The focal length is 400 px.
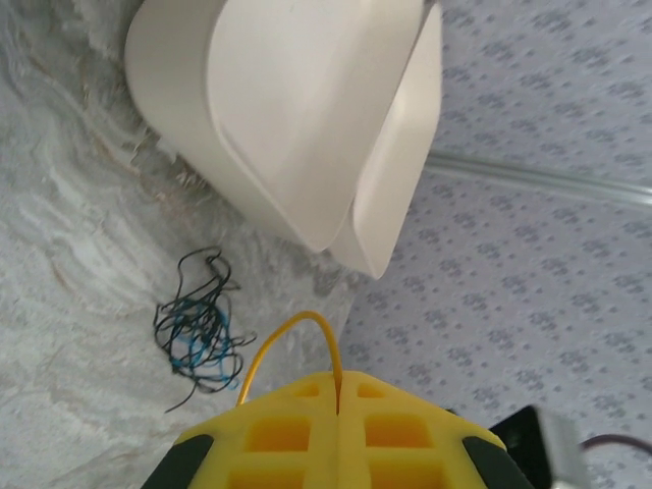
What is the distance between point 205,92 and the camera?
20.1cm

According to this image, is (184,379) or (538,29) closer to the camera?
(184,379)

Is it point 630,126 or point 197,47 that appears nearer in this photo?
point 197,47

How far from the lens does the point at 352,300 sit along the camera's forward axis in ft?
2.649

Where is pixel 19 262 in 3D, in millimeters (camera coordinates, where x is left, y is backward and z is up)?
(167, -212, -9)

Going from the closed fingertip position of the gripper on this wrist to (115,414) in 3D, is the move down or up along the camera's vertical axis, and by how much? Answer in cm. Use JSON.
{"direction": "down", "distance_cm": 9.3}

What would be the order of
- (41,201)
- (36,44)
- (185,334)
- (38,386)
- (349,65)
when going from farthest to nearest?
(349,65), (185,334), (38,386), (41,201), (36,44)

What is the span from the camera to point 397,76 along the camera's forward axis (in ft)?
1.540

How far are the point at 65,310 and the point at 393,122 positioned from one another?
0.631 metres

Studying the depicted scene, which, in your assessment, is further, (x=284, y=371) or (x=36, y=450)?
(x=284, y=371)

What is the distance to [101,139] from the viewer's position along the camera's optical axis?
237 millimetres

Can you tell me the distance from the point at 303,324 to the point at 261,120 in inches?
12.89

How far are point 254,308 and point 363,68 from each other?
314 mm

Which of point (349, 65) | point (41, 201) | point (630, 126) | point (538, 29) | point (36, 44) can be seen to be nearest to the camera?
point (36, 44)

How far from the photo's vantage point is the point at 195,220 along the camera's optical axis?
1.082ft

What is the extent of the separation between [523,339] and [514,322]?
35 mm

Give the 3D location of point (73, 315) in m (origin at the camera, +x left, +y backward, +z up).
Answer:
(0.162, -0.249, -0.044)

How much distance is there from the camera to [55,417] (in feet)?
0.835

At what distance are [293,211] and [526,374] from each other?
58.6cm

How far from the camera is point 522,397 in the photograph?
735mm

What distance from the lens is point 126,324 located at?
0.950 ft

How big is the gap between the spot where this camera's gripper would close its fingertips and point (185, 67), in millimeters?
183

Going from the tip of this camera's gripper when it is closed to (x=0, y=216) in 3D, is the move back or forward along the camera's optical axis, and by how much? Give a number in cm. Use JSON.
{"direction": "forward", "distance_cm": 10.6}

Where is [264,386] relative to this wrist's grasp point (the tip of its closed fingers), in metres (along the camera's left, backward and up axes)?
(0.090, -0.439, -0.154)

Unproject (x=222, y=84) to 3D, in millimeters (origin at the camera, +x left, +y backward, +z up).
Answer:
(85, -312, 126)

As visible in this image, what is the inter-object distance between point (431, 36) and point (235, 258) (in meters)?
0.454

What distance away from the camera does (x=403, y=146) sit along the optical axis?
73.5 centimetres
